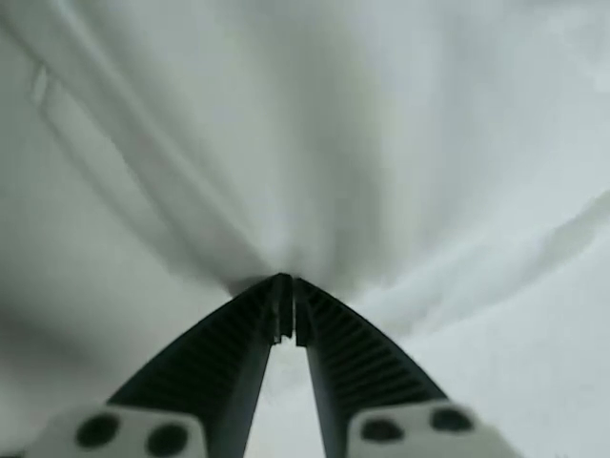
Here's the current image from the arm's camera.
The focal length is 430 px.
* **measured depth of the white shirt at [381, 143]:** 0.114 metres
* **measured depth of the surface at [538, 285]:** 0.128 metres
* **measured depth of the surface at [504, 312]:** 0.132 metres
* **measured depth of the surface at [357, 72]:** 0.106 metres
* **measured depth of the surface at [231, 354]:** 0.096 metres
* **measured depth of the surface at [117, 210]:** 0.122 metres
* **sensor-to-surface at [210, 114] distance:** 0.112 metres
